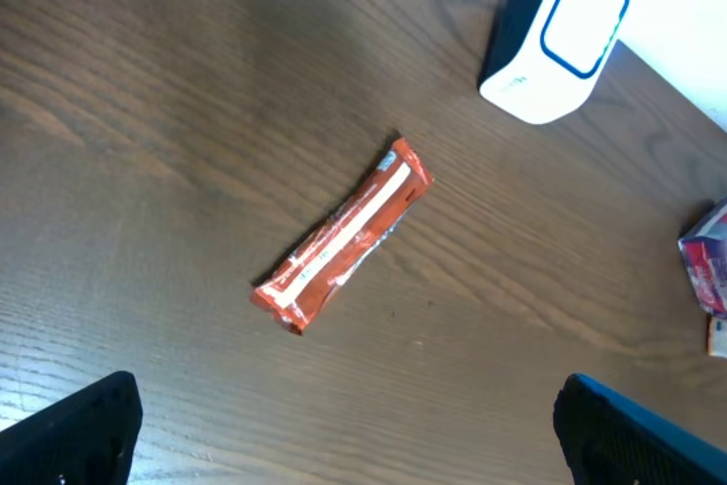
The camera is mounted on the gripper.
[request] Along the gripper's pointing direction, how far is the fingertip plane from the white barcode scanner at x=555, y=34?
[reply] 32.3 centimetres
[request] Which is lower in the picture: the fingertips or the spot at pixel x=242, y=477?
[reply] The spot at pixel x=242, y=477
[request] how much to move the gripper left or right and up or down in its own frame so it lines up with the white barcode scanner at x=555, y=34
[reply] Right 17.1 centimetres, then up 7.0 centimetres
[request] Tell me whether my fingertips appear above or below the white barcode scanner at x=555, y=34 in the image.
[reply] Below
